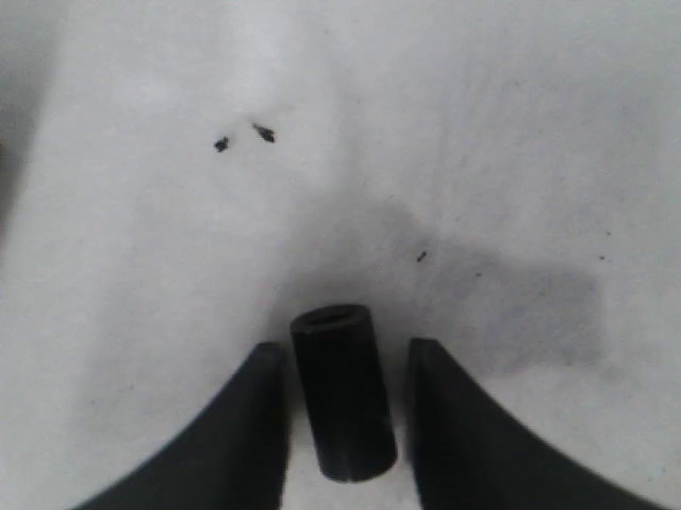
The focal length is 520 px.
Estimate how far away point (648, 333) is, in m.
0.13
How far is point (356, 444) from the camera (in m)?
0.11
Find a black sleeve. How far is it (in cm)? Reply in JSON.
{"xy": [343, 408], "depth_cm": 10.6}
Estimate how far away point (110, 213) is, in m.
0.11
